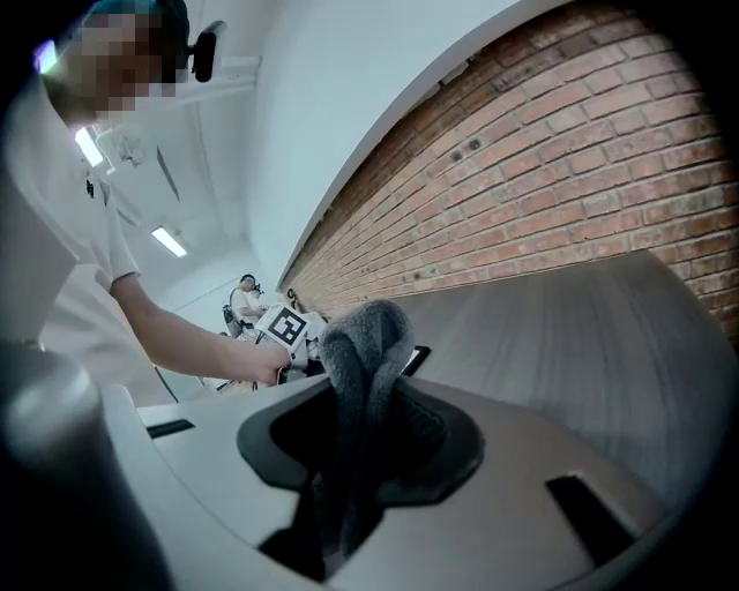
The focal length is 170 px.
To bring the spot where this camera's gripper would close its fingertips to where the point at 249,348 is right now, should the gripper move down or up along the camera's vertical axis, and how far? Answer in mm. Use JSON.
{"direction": "down", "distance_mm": 51}

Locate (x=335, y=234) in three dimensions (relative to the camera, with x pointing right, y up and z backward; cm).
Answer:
(-22.8, 39.8, -119.3)

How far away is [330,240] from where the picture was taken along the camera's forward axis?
127.8 cm

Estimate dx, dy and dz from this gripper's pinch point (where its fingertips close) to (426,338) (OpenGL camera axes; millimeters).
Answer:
(172, -81, -355)

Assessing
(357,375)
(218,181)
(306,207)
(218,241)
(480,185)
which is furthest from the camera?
(218,241)

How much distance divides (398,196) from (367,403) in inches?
31.04

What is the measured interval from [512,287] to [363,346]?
57.6cm

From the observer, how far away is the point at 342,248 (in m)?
1.21

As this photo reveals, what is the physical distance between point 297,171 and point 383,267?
2.681 feet

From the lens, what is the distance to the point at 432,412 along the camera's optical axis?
0.197ft

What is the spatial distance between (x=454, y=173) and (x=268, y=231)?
7.198 feet

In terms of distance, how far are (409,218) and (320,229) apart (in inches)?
32.85

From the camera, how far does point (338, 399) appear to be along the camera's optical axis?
0.08 m

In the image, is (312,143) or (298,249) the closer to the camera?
(312,143)

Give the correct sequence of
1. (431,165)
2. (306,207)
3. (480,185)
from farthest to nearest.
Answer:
(306,207) > (431,165) > (480,185)

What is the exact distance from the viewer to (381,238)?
2.928 ft

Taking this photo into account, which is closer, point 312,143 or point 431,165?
point 431,165

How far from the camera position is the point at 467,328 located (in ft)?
1.34

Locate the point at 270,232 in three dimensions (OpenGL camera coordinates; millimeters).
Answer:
(-1193, 720, -1931)

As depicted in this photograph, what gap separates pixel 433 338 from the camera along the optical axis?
44.5 centimetres

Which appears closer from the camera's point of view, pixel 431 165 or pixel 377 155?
pixel 431 165

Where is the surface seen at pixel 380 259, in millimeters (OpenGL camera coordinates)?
(73, 180, -973)

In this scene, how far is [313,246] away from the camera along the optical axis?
154.6 cm

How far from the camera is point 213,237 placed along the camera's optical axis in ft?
9.99

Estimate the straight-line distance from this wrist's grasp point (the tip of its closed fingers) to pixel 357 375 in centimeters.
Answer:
2.6

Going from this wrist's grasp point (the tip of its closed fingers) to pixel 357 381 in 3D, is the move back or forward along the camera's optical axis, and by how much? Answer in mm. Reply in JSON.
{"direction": "back", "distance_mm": 25}

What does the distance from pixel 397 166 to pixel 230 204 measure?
11.180ft
